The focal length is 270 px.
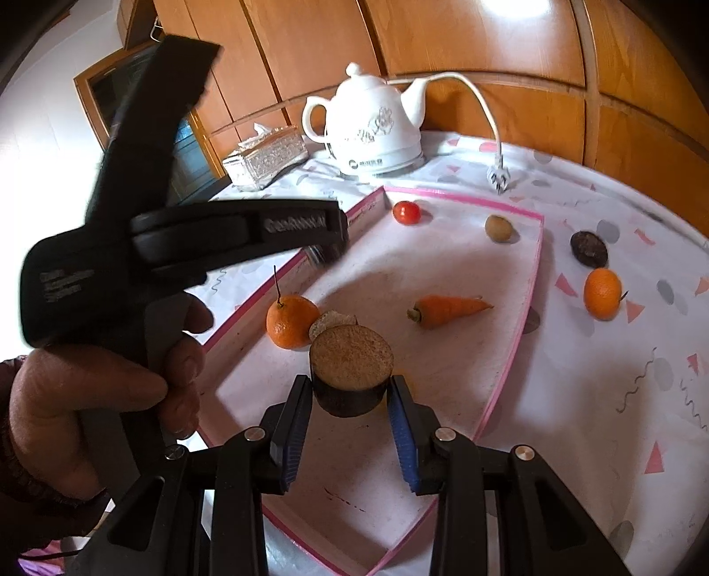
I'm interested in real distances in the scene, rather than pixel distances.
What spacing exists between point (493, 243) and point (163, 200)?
0.253 meters

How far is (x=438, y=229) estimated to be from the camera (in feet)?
0.848

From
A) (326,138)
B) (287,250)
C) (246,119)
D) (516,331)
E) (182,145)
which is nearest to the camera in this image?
(287,250)

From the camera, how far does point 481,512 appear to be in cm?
4.5

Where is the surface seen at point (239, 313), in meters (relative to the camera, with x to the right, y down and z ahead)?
(-0.088, 0.003, 0.209)

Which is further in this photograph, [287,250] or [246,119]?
[246,119]

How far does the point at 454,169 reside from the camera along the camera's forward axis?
358mm

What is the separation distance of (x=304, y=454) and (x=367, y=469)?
4.0 centimetres

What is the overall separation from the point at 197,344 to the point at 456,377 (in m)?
0.144

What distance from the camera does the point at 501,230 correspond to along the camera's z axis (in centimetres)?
21.0

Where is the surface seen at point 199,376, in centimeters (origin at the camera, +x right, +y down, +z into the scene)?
(-12.0, 5.4, 19.2)

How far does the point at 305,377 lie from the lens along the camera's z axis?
115mm

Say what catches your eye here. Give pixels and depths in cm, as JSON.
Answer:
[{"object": "dark-skinned cut chunk", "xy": [349, 367], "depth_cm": 10.9}, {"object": "carrot", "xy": [448, 309], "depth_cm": 17.6}]

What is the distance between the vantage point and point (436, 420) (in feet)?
0.288

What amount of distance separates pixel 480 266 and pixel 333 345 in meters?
0.160

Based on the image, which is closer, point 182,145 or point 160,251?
point 160,251

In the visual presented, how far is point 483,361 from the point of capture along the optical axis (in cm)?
15.7

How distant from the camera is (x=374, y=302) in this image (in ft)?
0.704
